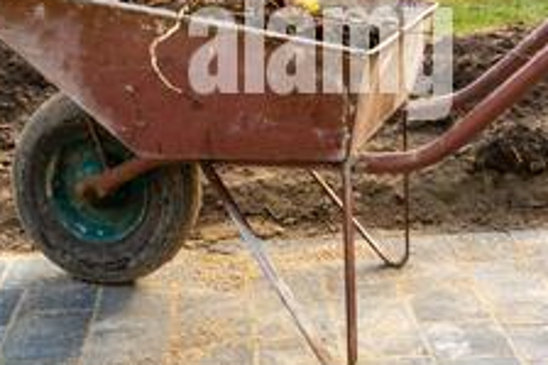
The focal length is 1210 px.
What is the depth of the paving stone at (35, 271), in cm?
381.4
